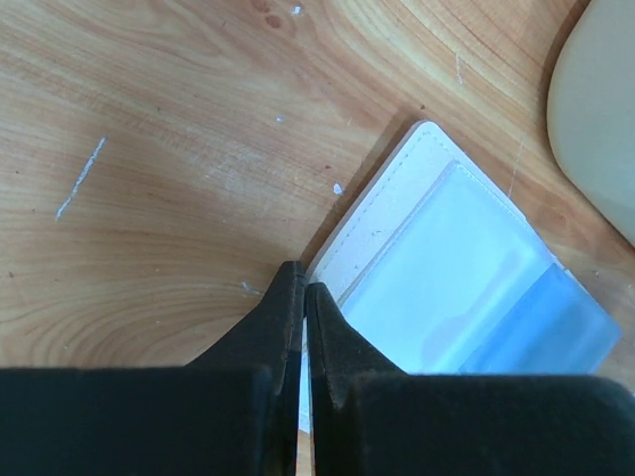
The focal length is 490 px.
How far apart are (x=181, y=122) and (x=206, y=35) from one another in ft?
0.073

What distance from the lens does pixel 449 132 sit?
162mm

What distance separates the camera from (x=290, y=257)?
0.149 meters

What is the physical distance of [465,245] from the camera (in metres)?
0.169

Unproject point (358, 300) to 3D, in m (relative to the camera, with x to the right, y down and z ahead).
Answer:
(0.013, 0.020, 0.157)

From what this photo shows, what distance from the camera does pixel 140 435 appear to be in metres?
0.033

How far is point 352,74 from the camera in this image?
140 mm

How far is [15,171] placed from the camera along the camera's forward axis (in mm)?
111

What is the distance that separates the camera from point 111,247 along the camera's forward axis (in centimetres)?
12.5

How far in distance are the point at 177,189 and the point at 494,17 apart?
0.113m

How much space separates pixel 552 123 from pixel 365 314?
0.302 ft

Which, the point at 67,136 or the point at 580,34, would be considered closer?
the point at 67,136

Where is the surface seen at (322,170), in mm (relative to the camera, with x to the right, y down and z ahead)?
(1, -20, 145)

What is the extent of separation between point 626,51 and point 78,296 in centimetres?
16.8

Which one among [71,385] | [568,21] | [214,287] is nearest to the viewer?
[71,385]

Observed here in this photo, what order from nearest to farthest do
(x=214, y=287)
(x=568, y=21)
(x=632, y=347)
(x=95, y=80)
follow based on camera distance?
(x=95, y=80) → (x=214, y=287) → (x=568, y=21) → (x=632, y=347)

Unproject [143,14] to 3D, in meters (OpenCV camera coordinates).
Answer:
(-0.041, -0.052, 0.112)

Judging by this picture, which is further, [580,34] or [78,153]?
[580,34]

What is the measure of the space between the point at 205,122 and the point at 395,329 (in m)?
0.091

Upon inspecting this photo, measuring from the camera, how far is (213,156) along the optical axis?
130 millimetres

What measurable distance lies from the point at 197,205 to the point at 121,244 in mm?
22

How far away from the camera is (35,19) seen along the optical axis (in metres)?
0.104

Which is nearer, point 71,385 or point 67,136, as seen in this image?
point 71,385
